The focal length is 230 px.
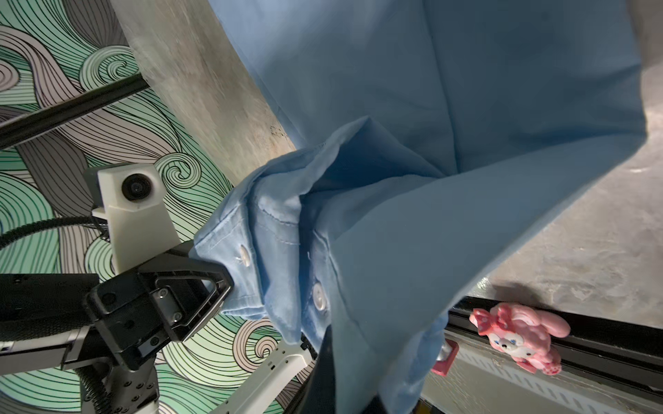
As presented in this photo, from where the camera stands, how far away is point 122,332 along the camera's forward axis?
16.9 centimetres

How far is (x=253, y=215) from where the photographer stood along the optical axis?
13.7 cm

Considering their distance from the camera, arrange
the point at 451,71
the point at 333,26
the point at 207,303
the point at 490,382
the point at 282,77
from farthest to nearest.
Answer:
the point at 490,382, the point at 282,77, the point at 207,303, the point at 333,26, the point at 451,71

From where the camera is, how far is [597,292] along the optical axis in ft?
0.528

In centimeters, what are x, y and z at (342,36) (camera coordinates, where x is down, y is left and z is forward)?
(-10.0, -0.1, 14.9)

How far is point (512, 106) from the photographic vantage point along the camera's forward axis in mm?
115

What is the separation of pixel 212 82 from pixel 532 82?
0.418 m

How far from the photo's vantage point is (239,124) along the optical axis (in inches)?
15.81

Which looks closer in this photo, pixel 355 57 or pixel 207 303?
pixel 355 57

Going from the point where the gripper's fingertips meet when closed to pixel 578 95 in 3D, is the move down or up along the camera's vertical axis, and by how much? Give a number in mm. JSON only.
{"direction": "up", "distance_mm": 93}

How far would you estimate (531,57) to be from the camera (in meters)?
0.101

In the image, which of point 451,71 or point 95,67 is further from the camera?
point 95,67

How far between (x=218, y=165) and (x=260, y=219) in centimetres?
66.5

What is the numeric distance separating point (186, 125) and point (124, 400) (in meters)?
0.625

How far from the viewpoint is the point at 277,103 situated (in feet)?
0.793

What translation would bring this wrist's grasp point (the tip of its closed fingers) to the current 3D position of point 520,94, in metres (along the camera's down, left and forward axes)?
(-0.099, -0.086, 0.016)

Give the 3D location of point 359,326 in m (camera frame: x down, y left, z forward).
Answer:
(0.036, -0.006, 0.072)

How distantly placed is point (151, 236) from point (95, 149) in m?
0.706

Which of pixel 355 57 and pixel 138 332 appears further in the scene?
pixel 138 332

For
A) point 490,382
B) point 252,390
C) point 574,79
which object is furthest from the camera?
point 252,390

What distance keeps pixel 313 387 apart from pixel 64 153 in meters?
0.925

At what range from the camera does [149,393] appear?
0.824 ft

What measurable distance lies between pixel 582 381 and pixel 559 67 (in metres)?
0.279

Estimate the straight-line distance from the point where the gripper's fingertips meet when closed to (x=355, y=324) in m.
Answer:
0.027

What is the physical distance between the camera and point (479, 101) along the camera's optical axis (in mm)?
123

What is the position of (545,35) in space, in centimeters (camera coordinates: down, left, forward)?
(-6.5, -8.4, 9.5)

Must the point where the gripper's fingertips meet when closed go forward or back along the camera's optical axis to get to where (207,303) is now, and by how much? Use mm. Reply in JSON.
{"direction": "forward", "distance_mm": 78}
